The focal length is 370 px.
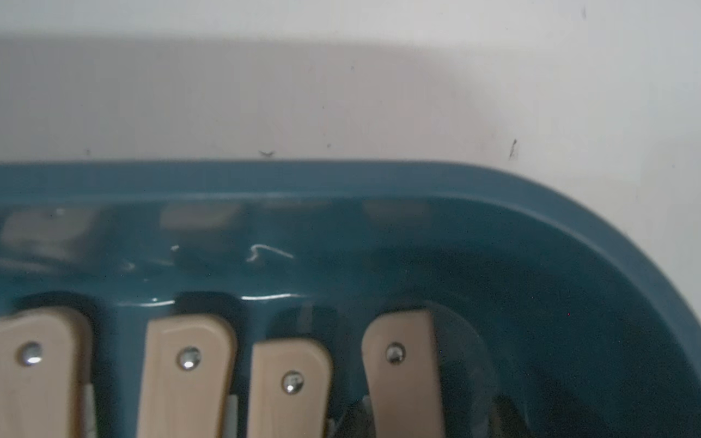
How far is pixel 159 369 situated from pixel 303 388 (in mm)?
44

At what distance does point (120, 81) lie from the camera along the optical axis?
126 millimetres

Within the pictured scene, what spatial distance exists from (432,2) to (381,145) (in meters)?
0.055

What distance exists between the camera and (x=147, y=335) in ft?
0.405

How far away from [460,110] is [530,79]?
0.030 metres

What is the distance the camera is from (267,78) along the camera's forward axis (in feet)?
0.418

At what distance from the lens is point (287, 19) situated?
13.0cm

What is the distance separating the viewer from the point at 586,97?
0.427 feet

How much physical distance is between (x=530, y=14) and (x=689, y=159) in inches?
3.21

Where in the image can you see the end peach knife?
(408, 409)

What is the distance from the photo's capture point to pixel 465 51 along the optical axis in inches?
5.11

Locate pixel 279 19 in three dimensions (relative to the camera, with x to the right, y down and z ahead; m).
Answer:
(-0.024, -0.065, 0.129)

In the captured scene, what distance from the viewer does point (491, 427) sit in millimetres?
82

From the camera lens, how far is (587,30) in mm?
133

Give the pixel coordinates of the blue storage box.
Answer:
(251, 182)

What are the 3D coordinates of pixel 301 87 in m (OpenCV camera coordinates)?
(-0.016, -0.042, 0.127)
